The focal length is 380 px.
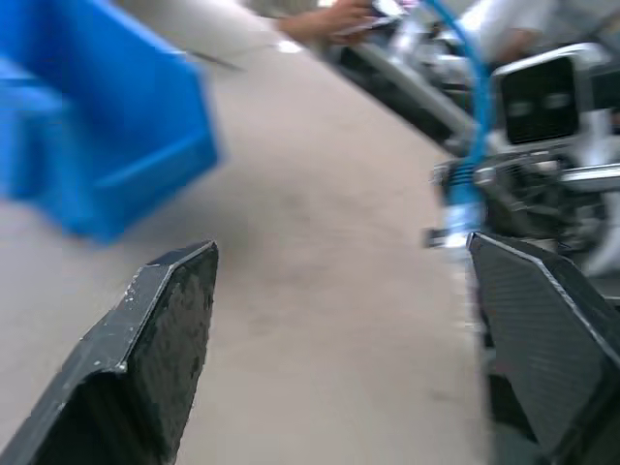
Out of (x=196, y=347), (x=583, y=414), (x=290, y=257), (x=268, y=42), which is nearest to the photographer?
(x=583, y=414)

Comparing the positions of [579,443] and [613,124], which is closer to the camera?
[579,443]

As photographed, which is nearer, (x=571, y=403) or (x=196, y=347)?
(x=571, y=403)

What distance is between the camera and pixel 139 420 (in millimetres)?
61

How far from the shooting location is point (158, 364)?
0.064 meters

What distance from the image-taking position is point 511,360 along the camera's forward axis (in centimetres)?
8.0

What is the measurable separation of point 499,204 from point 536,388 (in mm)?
120

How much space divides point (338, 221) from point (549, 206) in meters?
0.191

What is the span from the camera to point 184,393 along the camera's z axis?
7.5cm

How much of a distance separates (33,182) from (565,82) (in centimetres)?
27.2

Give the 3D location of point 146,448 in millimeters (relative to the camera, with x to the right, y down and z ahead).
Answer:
(-27, 36, 63)

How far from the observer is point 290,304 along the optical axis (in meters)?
0.252

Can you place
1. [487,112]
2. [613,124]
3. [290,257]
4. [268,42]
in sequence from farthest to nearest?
[268,42] → [290,257] → [487,112] → [613,124]

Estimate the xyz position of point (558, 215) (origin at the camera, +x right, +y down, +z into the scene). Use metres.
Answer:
(0.115, -0.008, 0.176)

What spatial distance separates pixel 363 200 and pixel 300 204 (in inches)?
3.43

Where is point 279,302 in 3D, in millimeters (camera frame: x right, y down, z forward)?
(-20, 45, 249)

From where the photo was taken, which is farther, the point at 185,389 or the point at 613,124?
the point at 613,124

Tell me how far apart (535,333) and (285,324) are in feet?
0.595

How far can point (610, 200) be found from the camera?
179 mm

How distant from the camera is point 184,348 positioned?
2.96 inches

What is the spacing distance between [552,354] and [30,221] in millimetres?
240

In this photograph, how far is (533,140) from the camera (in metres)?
0.200

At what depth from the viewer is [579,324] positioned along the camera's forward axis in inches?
2.41
